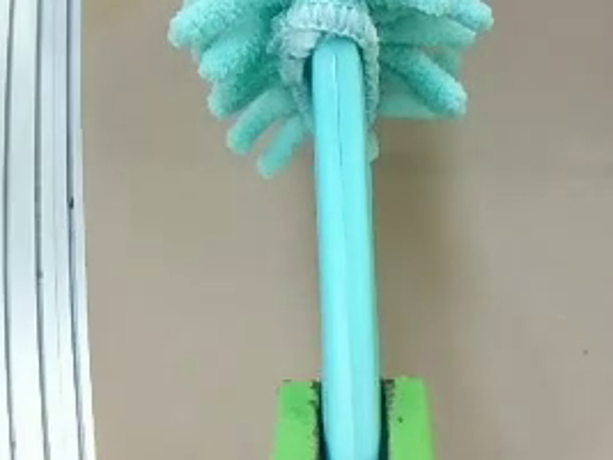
closer to camera: the flat plastic handle located at (347, 373) or the spot at (136, 313)?
[a] the flat plastic handle located at (347, 373)
[b] the spot at (136, 313)
a

camera to the spot at (198, 263) distance pls
[a] 286 mm
[b] 493 mm
b

please estimate depth for the spot at (173, 111)
[a] 525 mm
[b] 267 mm
[c] 2035 mm
[d] 1034 mm
a

Which is at less depth: the spot at (42, 102) or the spot at (109, 17)?
[a] the spot at (42, 102)
[b] the spot at (109, 17)
b

Please estimate how far the flat plastic handle located at (347, 373) lies from the spot at (173, 111).
[a] 412 mm
[b] 809 mm
[c] 210 mm
[d] 1589 mm
a

camera to the spot at (106, 26) distance pls
[a] 373 mm
[b] 815 mm
[c] 1205 mm
[d] 552 mm
d

please estimate depth for the spot at (483, 341)
[a] 435 mm
[b] 680 mm
[c] 1063 mm
[d] 1663 mm
a

